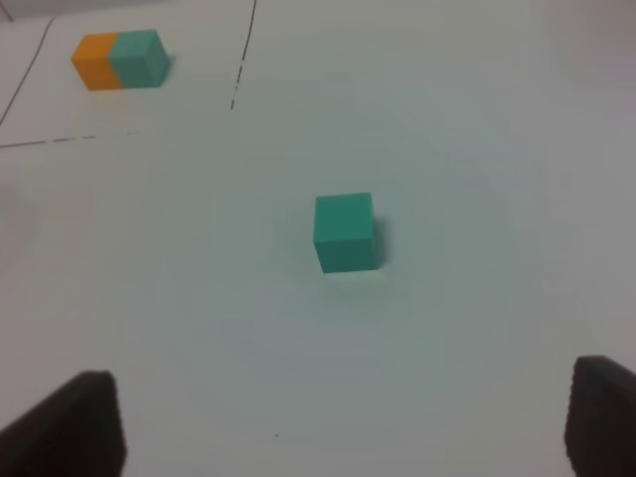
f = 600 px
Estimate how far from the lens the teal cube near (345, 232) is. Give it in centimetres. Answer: 40.3
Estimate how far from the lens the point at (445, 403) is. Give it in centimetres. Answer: 35.4
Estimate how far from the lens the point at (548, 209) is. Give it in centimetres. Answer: 43.4
